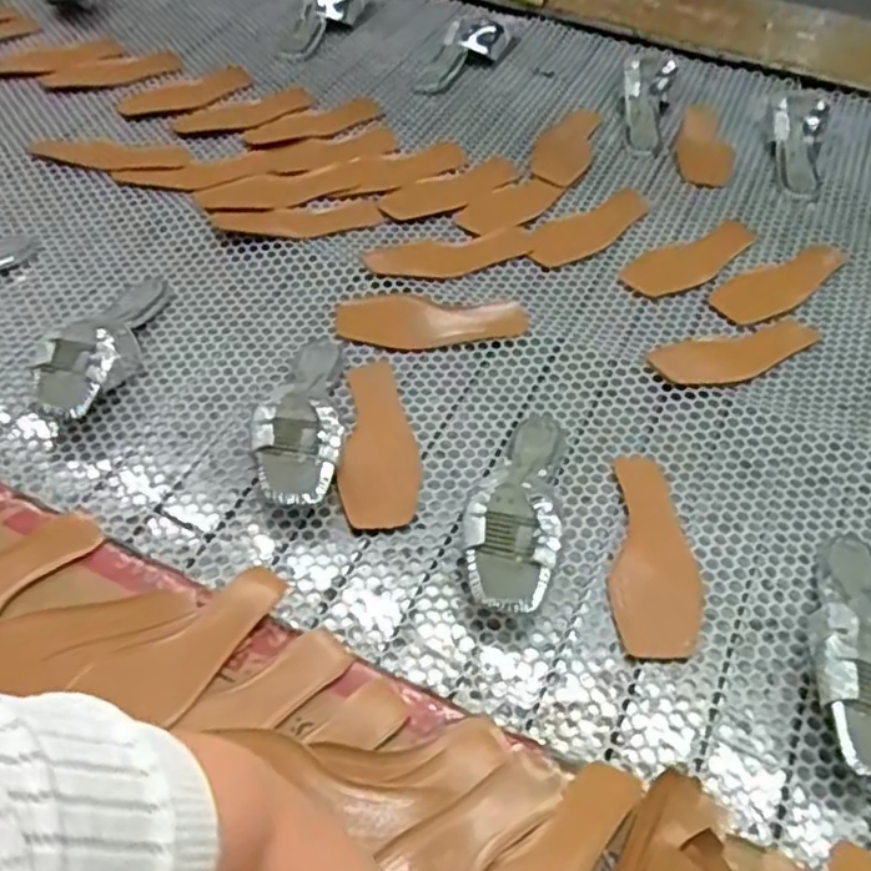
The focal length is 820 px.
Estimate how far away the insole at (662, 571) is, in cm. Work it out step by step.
Opposite edges: (653, 460), (653, 660)
Actual size: about 18.6 cm
Size in the image = 660 - 460 = 200 px
Depth = focal length * actual size / size in the image = 820 * 18.6 / 200 = 76.3 cm
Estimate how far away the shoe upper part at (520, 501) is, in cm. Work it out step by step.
Opposite edges: (530, 415), (524, 613)
Actual size: about 18.3 cm
Size in the image = sqrt((530 - 524)^2 + (613 - 415)^2) = 198 px
Depth = focal length * actual size / size in the image = 820 * 18.3 / 198 = 75.8 cm
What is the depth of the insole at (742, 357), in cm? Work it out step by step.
Opposite edges: (652, 368), (818, 334)
Actual size: about 18.9 cm
Size in the image = sqrt((818 - 652)^2 + (368 - 334)^2) = 169 px
Depth = focal length * actual size / size in the image = 820 * 18.9 / 169 = 91.7 cm
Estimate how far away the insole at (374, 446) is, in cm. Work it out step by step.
Opposite edges: (379, 361), (378, 530)
Actual size: about 17.0 cm
Size in the image = sqrt((379 - 378)^2 + (530 - 361)^2) = 169 px
Depth = focal length * actual size / size in the image = 820 * 17.0 / 169 = 82.5 cm
